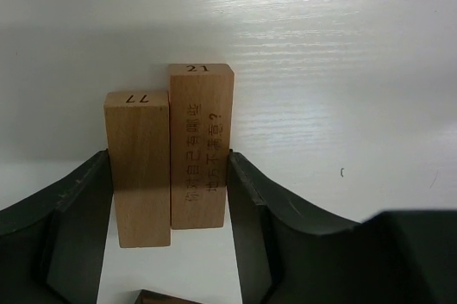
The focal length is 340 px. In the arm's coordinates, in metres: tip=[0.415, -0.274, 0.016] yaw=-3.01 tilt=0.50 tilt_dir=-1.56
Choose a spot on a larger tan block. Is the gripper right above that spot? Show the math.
Larger tan block: pixel (136, 115)
Where the gripper would land: (169, 157)
Gap right in the picture ≈ -0.012 m
Gap up in the picture ≈ 0.025 m
Picture right, in the arm's axes = (cos(yaw), sin(yaw)) = (cos(-3.01), sin(-3.01)) = (-0.991, -0.131)
Picture up, in the arm's axes = (-sin(yaw), cos(yaw)) = (0.131, -0.991)
Move = gap right * picture right + gap up * picture up = -0.012 * (-0.991, -0.131) + 0.025 * (0.131, -0.991) = (0.015, -0.023) m
Target = tip + move = (0.415, -0.274) + (0.015, -0.023) = (0.430, -0.297) m
Length of the move = sqrt(0.015^2 + (-0.023)^2) = 0.027 m
Lined up (within 0.02 m)? 0.027 >= 0.02, so no
